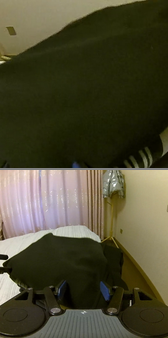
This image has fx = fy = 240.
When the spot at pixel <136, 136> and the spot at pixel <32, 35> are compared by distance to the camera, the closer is the spot at pixel <136, 136>.
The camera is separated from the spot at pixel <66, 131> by 190 millimeters.
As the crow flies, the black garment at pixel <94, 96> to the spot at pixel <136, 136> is 51 millimeters.
